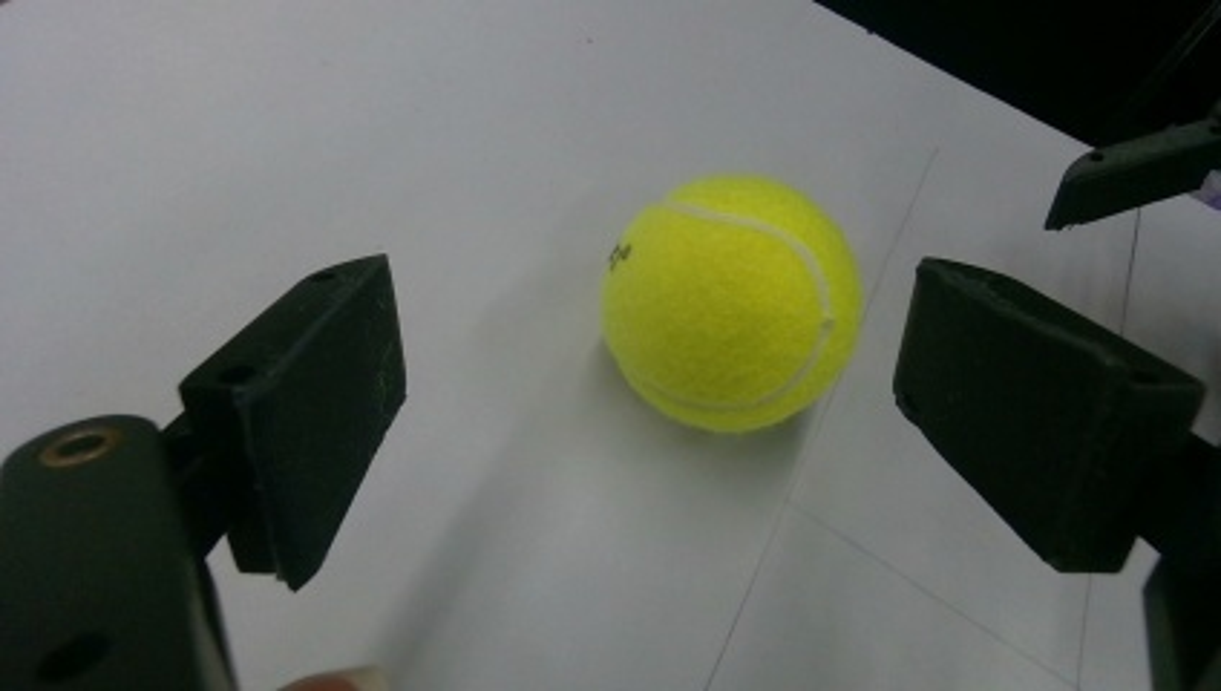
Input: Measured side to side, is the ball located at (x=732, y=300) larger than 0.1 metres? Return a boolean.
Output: False
